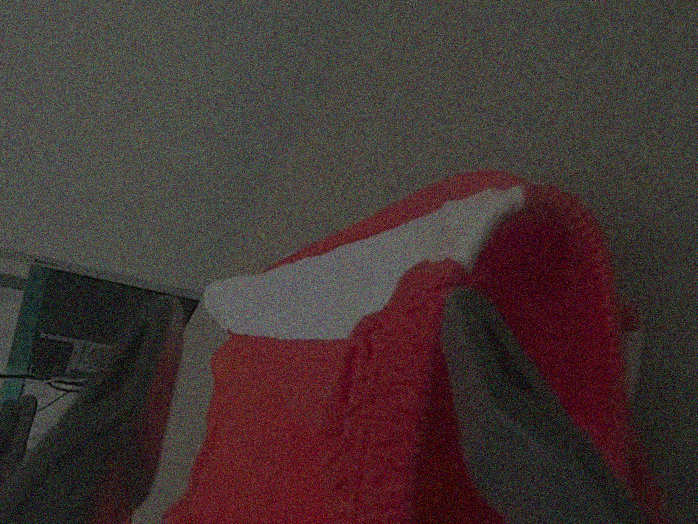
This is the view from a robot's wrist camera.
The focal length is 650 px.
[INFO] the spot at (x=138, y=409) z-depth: 8.3 cm
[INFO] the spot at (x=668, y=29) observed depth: 18.3 cm
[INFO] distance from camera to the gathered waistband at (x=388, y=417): 12.7 cm
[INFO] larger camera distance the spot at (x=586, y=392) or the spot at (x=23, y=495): The spot at (x=586, y=392)
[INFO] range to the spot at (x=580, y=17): 21.8 cm
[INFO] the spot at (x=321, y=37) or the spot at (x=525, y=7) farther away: The spot at (x=321, y=37)
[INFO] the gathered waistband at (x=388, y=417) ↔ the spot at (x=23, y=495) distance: 7.1 cm
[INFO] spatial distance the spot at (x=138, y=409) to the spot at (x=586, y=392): 8.9 cm
